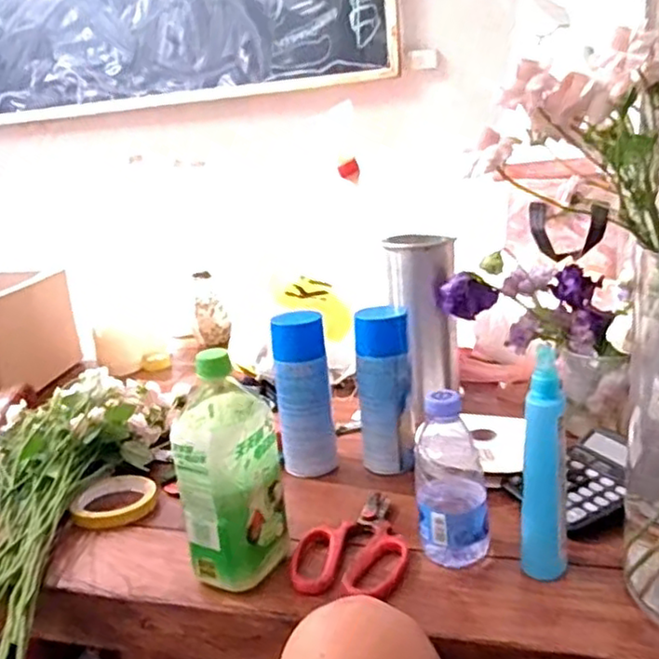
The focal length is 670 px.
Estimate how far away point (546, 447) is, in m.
0.563
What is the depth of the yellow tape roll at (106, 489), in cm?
77.8
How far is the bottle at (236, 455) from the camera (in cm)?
62.8
